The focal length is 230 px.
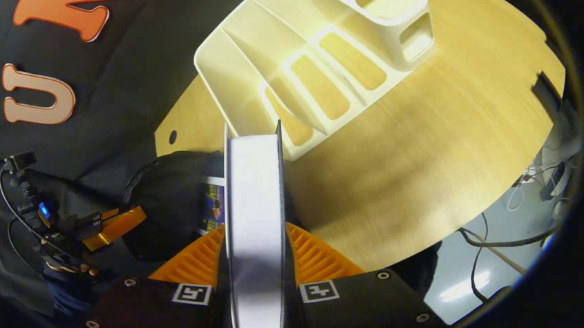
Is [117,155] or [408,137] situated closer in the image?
[408,137]

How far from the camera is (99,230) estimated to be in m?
0.208

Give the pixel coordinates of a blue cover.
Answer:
[213, 206]

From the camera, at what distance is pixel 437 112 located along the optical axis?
267mm

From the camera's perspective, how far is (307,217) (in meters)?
0.373

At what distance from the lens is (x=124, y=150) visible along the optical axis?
819mm

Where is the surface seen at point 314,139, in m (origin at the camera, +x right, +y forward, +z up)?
(0.040, 0.378, 0.048)

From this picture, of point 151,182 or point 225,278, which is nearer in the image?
point 225,278

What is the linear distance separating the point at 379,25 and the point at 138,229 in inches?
18.83

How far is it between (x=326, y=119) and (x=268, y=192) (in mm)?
282

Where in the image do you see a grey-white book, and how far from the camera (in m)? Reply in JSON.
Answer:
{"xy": [255, 228], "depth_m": 0.115}

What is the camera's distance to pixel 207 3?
402 millimetres

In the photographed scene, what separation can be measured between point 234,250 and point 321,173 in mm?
270

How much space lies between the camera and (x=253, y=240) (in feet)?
0.372

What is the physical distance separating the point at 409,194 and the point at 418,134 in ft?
0.317

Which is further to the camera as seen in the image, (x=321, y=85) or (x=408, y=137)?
(x=321, y=85)

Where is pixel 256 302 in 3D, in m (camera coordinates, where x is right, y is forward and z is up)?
(-0.015, 0.106, -0.094)

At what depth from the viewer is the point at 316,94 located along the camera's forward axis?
15.28 inches

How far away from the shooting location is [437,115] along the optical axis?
0.268 meters
